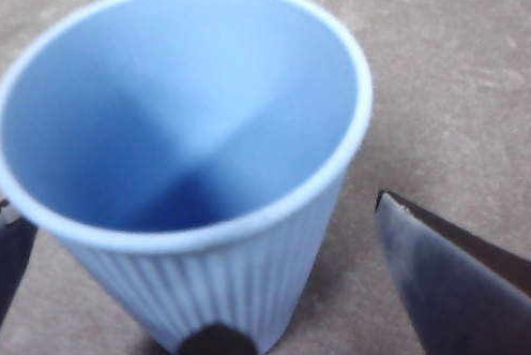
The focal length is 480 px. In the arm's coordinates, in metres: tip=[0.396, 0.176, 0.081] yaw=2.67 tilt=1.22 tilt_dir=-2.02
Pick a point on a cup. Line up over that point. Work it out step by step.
Cup: at (178, 129)
Where the gripper would land: (217, 309)
Gap right in the image ≈ -0.010 m
Gap up in the image ≈ 0.031 m
Image right, in the arm's axes = (cos(yaw), sin(yaw)) = (cos(2.67), sin(2.67)) = (-0.891, 0.454)
Image up, in the arm's axes = (-sin(yaw), cos(yaw)) = (-0.454, -0.891)
Move = gap right × image right + gap up × image up = -0.010 × (-0.891, 0.454) + 0.031 × (-0.454, -0.891) = (-0.005, -0.032) m
Target = tip + move = (0.396, 0.176) + (-0.005, -0.032) = (0.391, 0.144) m
Distance to move = √((-0.005)² + (-0.032)²) = 0.032 m
Already lined up (within 0.02 m)? 0.032 ≥ 0.02, so no
